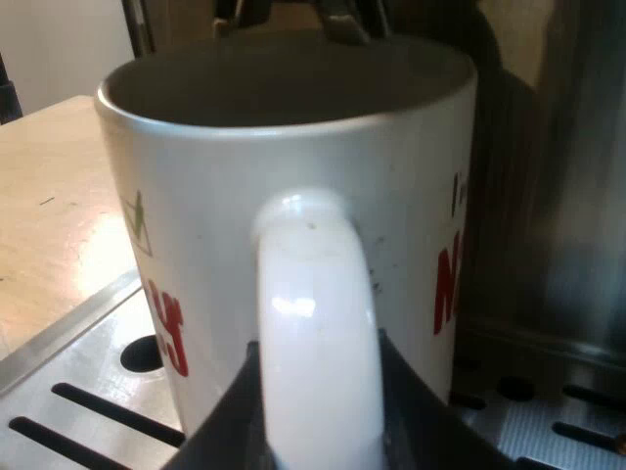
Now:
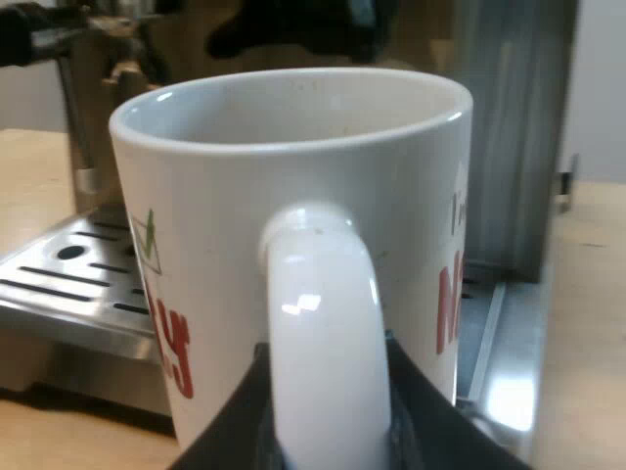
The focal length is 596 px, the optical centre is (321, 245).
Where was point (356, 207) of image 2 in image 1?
moved
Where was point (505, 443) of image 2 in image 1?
out of view
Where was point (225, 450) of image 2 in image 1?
on the gripper
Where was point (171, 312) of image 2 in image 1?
moved
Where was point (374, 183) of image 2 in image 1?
moved
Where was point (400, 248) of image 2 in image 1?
moved
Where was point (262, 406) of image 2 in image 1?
on the gripper
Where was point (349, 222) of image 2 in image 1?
moved
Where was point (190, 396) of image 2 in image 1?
moved
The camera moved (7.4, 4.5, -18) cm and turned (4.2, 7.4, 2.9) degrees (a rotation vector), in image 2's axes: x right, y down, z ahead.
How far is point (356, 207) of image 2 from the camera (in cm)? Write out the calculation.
In image 1: it moved, so can't triangulate
Depth ≈ 12.2 cm
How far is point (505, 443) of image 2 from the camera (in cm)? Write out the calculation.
In image 1: out of view, so can't triangulate
Depth ≈ 23.2 cm
